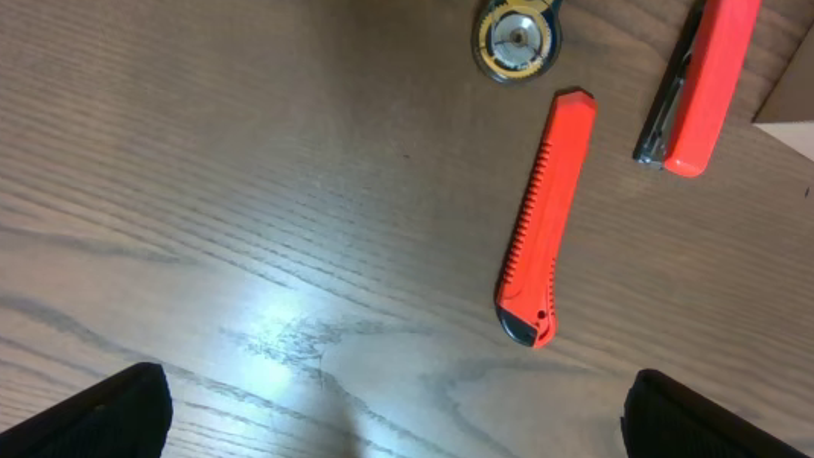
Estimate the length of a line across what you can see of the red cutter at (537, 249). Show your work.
True size ≈ 14.4 cm
Opposite edges: (520, 343), (566, 94)
Size in the image = sqrt((566 - 520)^2 + (343 - 94)^2) = 253 px
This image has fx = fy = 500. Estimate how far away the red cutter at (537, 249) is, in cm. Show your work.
Distance from the camera = focal length * true size / size in the image = 500 * 14.4 / 253 = 28.5 cm
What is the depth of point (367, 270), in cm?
29.0
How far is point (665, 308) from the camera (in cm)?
30.5
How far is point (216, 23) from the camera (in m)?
0.265
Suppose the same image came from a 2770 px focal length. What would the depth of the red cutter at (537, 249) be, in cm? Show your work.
Distance from the camera = focal length * true size / size in the image = 2770 * 14.4 / 253 = 157.7 cm
